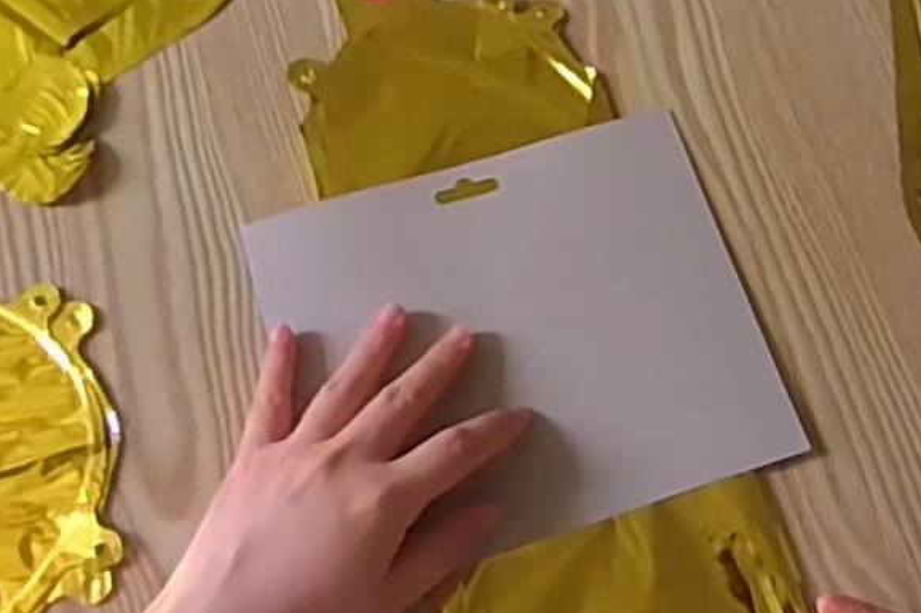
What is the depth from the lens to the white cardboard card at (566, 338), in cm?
41.9
